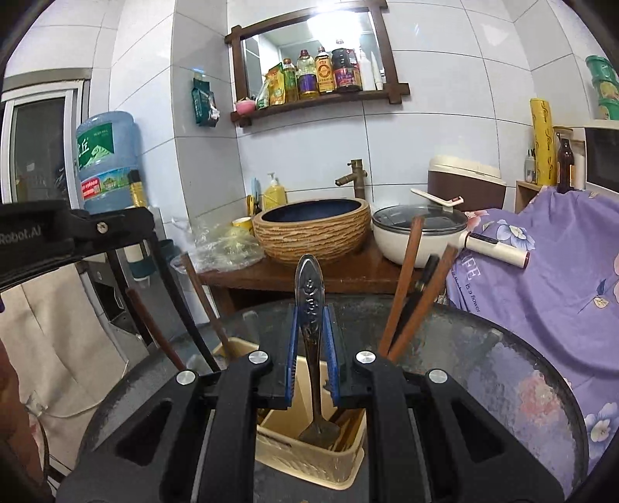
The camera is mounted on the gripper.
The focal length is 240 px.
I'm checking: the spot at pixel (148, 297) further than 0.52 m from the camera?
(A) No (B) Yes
B
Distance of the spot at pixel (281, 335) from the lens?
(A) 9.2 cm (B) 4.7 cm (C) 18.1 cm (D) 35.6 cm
A
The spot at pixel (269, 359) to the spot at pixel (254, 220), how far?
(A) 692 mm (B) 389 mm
A
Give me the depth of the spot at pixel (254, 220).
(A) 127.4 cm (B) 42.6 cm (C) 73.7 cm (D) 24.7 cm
C
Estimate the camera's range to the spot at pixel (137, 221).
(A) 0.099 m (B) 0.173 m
A
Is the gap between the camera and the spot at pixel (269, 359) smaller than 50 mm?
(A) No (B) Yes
A
